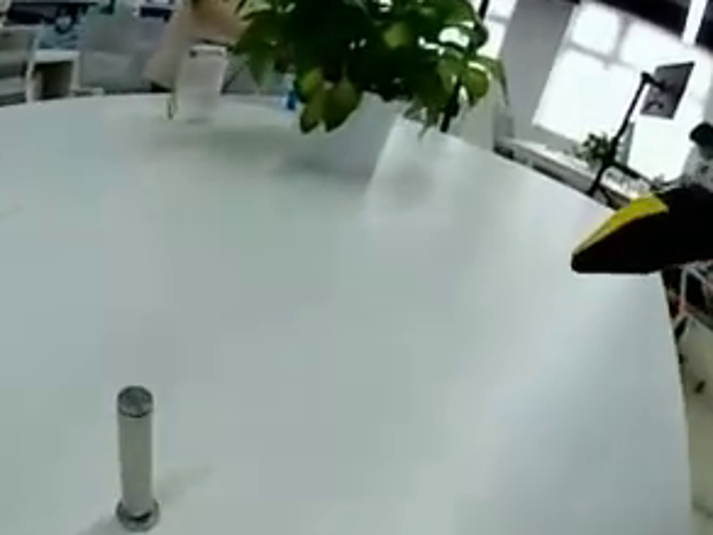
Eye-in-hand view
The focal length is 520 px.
How much distance separates the camera from the surface at 518,440 (centimetres)? Just the number. 27.2
Compute the norm of the vector from the surface at 103,260 to the surface at 145,28. Give it in centimetres. Just the number. 241.4
How far is the surface at 601,152 away from the surface at 140,418 (centimetres)? Just the number. 408.9
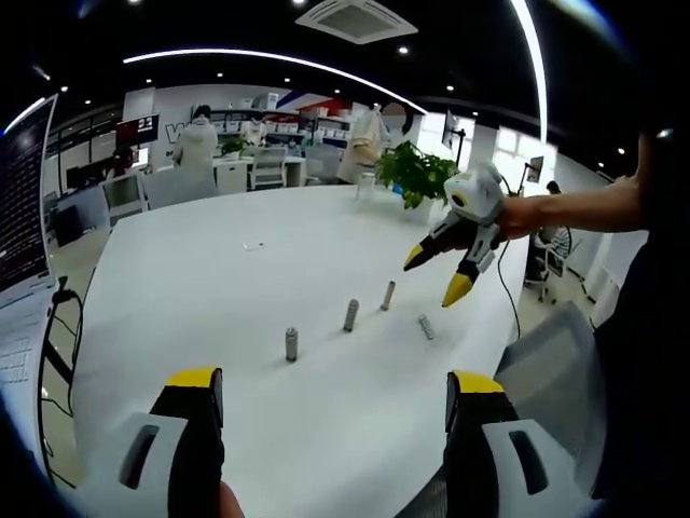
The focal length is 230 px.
How much distance separates the camera from the surface at 507,148 (centimetres)? Just the number. 375.7
Compute the norm of the vector from the surface at 292,254 to the surface at 435,142. Give it in centimetres. Just the number. 613.3
How far is the surface at 507,148 away from the surface at 279,434 (centimetres)? Just the number. 625.7
